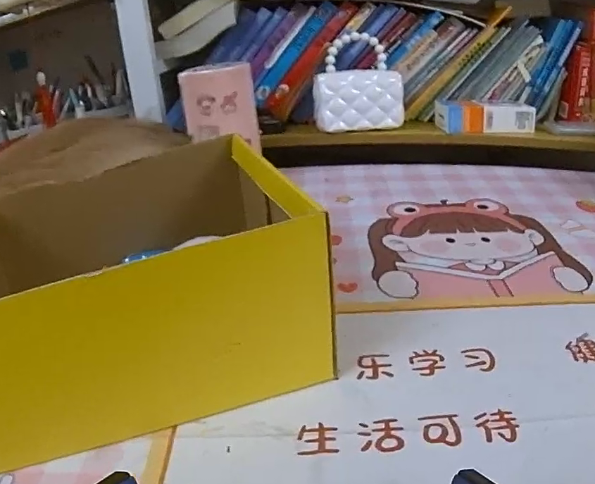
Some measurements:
Query: Who is nearer to the camera, point (x=328, y=201) or point (x=236, y=312)?
Result: Point (x=236, y=312)
Query: Point (x=11, y=310) vs point (x=348, y=210): is the first one nearer the camera?
Result: Yes
Query: Not the pixel distance, the real one: how far is point (x=328, y=201) from point (x=221, y=199)?
Result: 16.9 cm
Query: i need the depth for point (x=221, y=199)
Result: 47.7 cm
Query: How far is point (x=348, y=210) from point (x=257, y=257)?
Result: 31.9 cm
